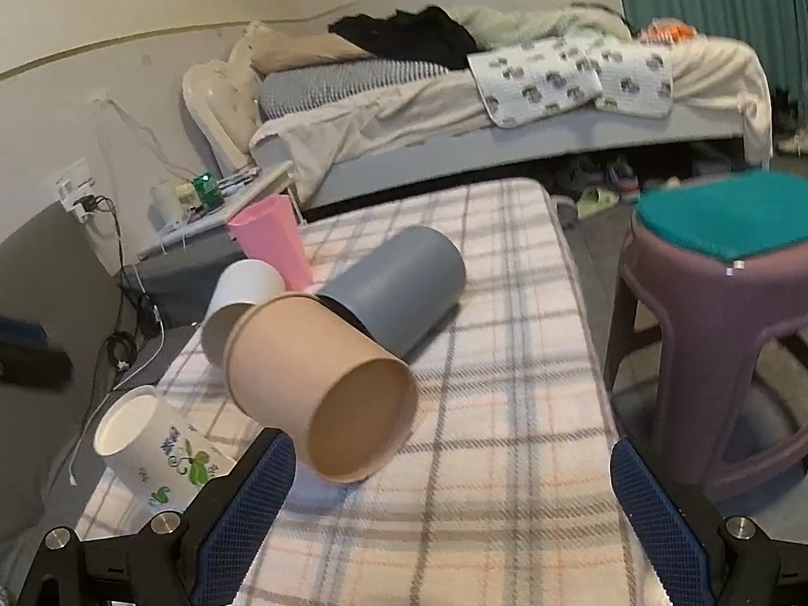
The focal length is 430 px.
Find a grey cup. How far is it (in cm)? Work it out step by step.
Location: (396, 290)
Edge pixels: (368, 253), (439, 327)
Apparent span = √((439 - 368)² + (327 - 253)²) = 103 px
Physical span ≈ 7.1 cm
Depth = focal length × physical span / apparent span = 430 × 7.1 / 103 = 29.6 cm
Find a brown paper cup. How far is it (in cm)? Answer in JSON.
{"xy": [322, 385], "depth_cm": 18.4}
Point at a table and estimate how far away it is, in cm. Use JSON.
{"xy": [455, 602], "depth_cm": 15.5}
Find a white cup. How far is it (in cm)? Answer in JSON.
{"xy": [238, 297], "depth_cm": 29.6}
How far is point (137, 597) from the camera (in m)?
0.045
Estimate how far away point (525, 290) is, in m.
0.328
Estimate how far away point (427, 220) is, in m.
0.489
